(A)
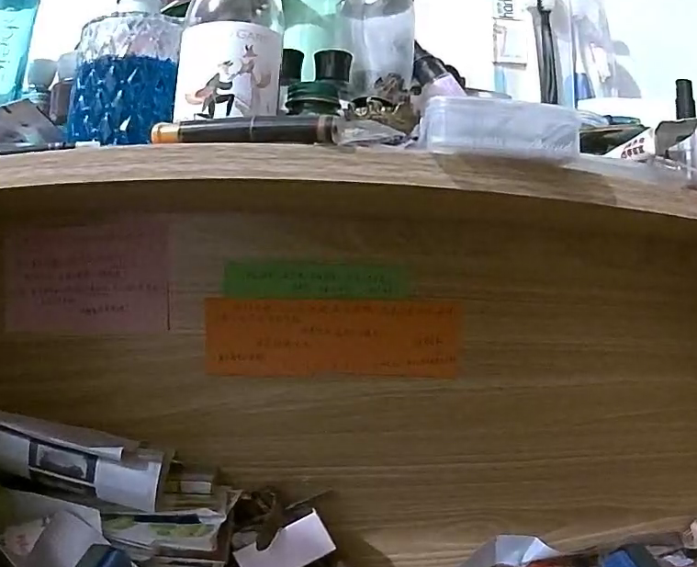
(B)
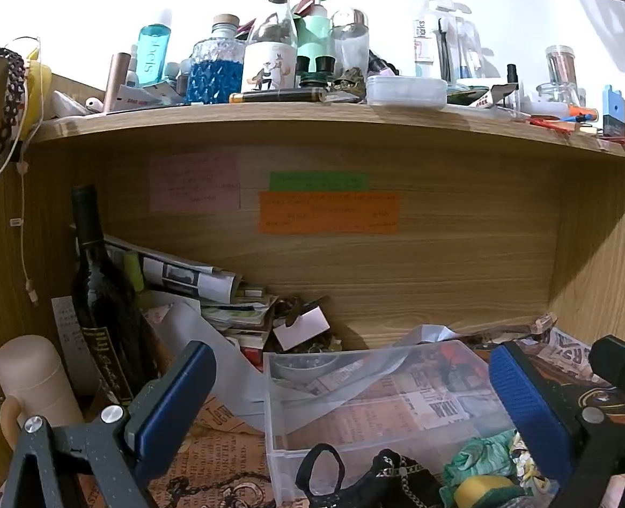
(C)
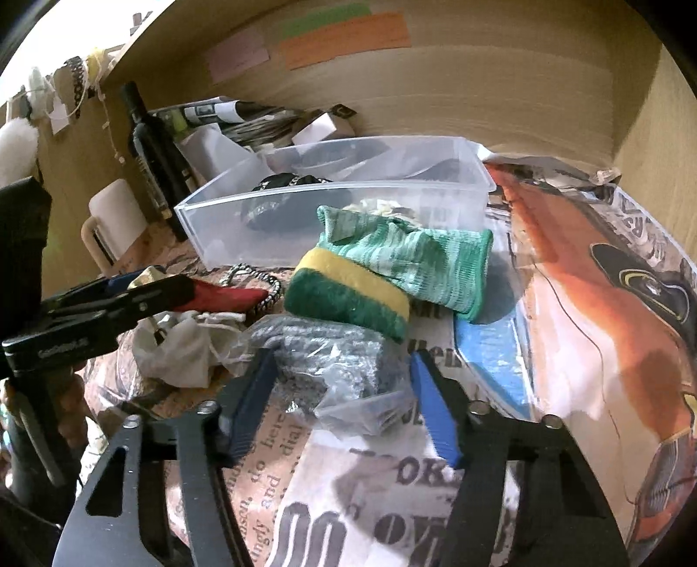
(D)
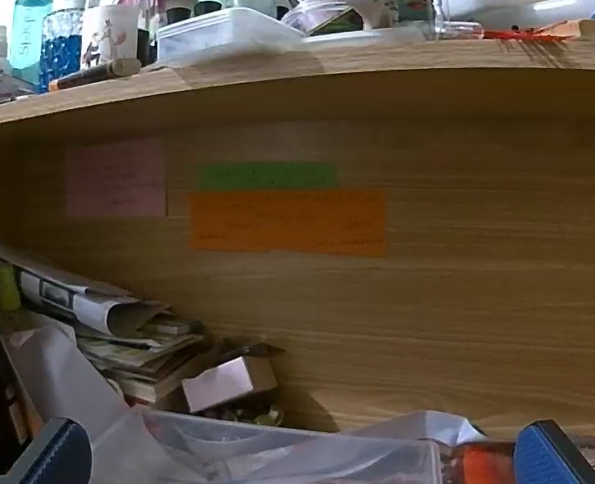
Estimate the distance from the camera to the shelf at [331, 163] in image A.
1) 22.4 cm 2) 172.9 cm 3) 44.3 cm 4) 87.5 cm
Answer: 1
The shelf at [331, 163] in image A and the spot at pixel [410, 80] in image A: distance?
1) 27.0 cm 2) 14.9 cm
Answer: 2
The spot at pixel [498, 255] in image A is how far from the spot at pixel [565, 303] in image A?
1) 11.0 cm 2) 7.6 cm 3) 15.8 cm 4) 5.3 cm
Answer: 2
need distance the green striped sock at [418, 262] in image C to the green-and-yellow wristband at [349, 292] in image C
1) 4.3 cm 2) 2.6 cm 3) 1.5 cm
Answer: 1
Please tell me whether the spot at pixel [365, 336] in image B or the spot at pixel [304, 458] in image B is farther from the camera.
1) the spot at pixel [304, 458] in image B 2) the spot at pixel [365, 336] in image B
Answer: 2
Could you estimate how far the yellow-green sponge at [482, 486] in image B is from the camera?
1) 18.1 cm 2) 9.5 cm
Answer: 1
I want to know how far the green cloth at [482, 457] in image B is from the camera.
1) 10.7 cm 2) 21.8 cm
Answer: 2
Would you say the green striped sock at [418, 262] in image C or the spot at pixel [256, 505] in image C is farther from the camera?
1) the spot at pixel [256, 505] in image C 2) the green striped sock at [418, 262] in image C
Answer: 2
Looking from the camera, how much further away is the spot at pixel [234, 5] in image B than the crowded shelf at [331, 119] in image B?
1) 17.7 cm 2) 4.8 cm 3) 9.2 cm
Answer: 1
